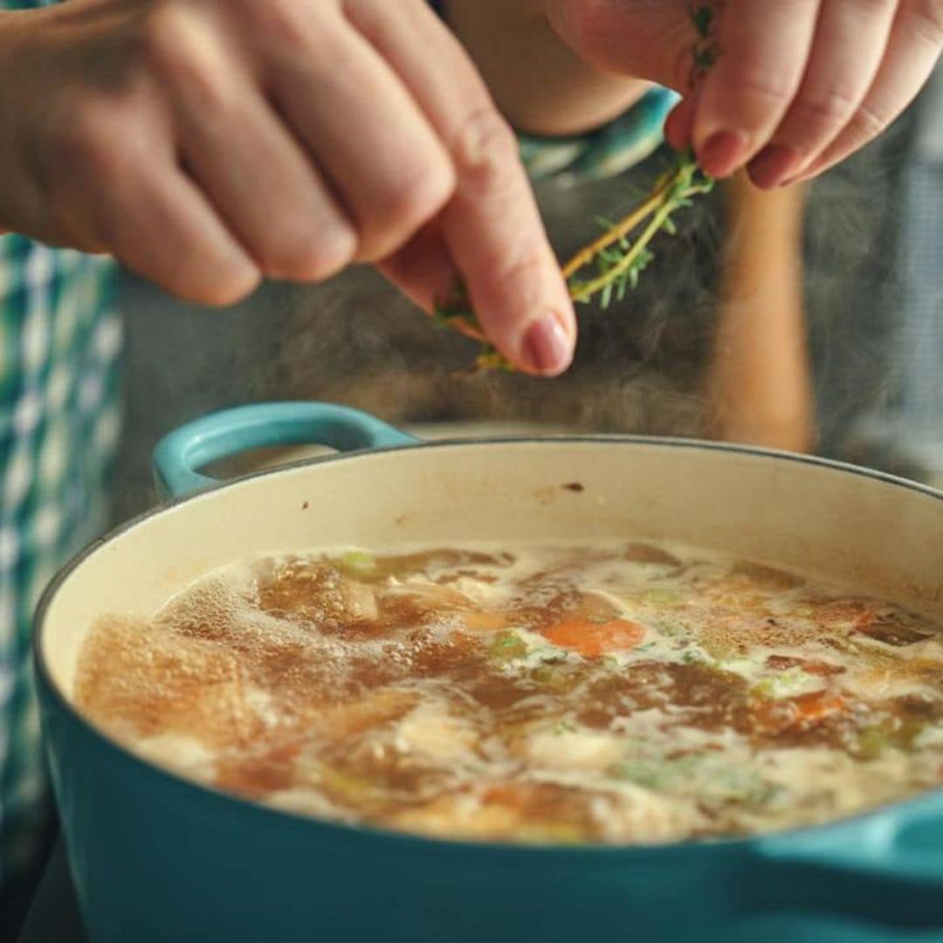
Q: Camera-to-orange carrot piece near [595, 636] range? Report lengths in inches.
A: 21.6 inches
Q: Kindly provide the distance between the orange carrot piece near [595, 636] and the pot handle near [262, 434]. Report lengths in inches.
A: 4.9 inches
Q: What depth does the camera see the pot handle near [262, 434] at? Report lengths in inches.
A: 24.1 inches
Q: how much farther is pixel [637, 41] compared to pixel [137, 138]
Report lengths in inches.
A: 6.5 inches
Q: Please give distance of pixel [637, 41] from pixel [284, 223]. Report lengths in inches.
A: 7.5 inches
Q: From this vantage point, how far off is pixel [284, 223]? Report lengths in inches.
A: 16.0 inches
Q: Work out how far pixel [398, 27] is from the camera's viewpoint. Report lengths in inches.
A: 16.5 inches
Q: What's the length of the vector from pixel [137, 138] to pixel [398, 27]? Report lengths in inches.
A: 2.2 inches
